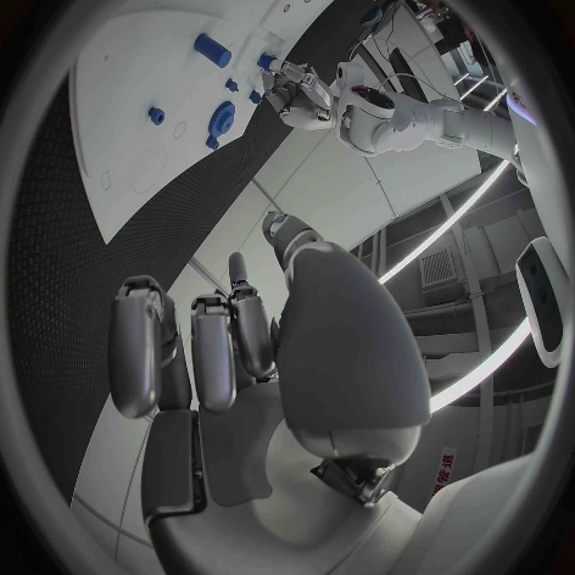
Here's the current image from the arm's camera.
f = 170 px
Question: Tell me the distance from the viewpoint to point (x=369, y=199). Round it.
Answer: Maybe 1.48m.

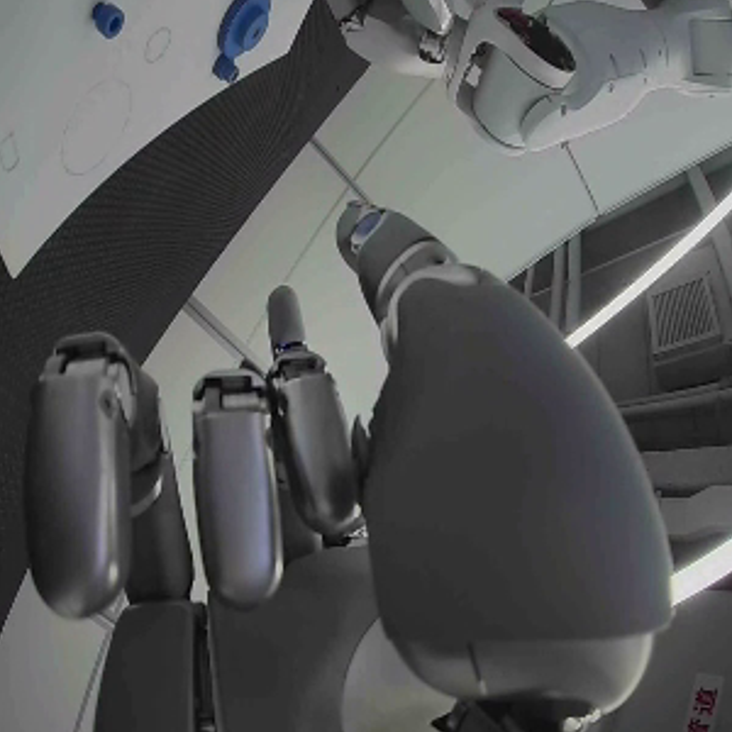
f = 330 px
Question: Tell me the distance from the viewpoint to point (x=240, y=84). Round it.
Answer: Maybe 0.34m.

